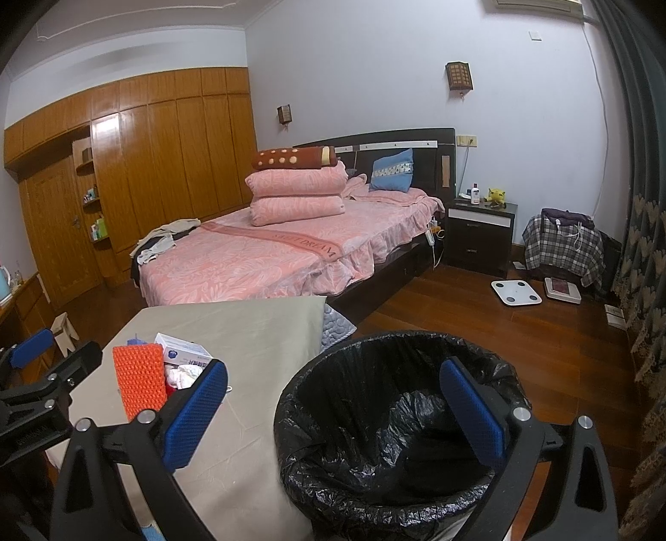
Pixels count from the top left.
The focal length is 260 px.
Pixel (454,150) lies at a distance from the box located at (182,352) of about 84 in.
Straight-line distance, pixel (474,99) to the table located at (234,435): 92 in.
Measured in 3D, the distance from pixel (180,313) to pixel (395,451) is 25 in.
Depth-wise, the box located at (182,352) exceeds the table located at (234,435) by 3 in.
